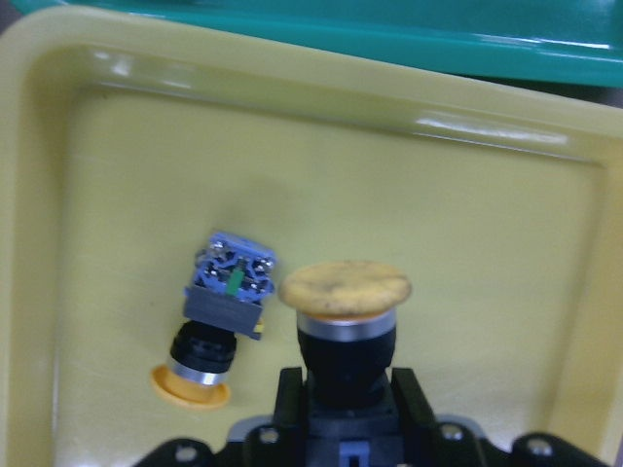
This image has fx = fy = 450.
In camera coordinates, the tray floor at x=487, y=242 has a depth of 24.7 cm.
The estimated depth of point x=255, y=125 from the camera is 21.2 cm.
Point x=367, y=76 lies at roughly 18.6 cm from the camera.
The direct distance between point x=22, y=46 and the tray floor at x=487, y=242 works out to 23.0 cm.
From the lens, point x=368, y=422 is about 12.3 cm away.
Seen from the camera, point x=415, y=85 lies at a depth of 19.1 cm.
The camera is separated from point x=22, y=46 by 16.4 cm.
The 3D distance between point x=367, y=76 and point x=415, y=85 comes to 2.1 cm.
